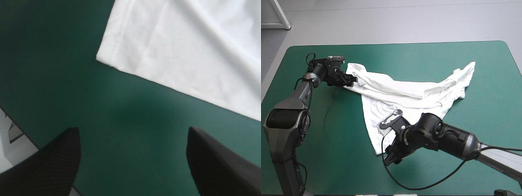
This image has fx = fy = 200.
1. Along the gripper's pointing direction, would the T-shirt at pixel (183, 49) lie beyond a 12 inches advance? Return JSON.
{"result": false}
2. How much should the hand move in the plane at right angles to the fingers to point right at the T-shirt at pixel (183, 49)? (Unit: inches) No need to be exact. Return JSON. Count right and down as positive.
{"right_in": 2, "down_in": -1}
